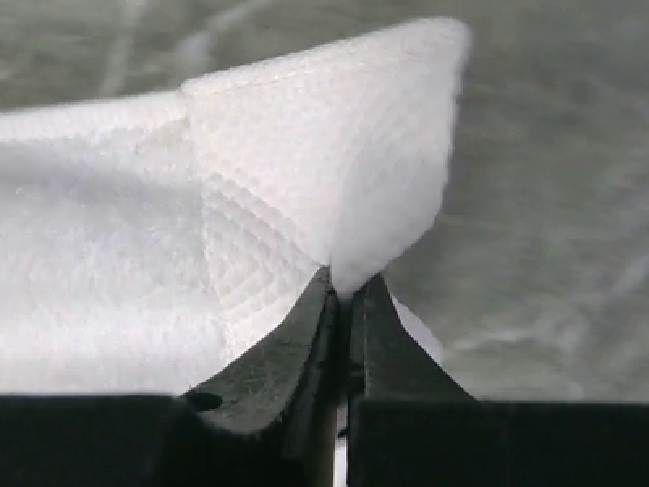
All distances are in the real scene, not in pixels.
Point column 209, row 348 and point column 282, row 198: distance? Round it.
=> Approximately 8 cm.
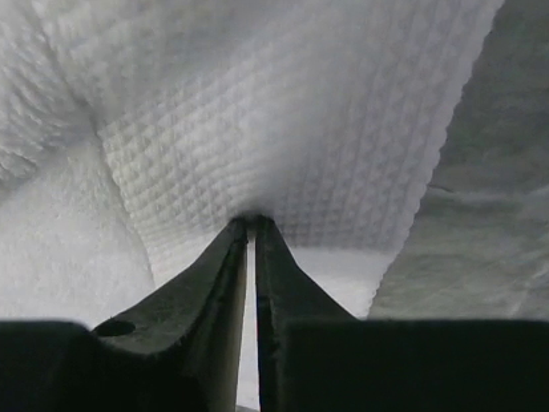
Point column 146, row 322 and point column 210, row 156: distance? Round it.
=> Approximately 5 cm.
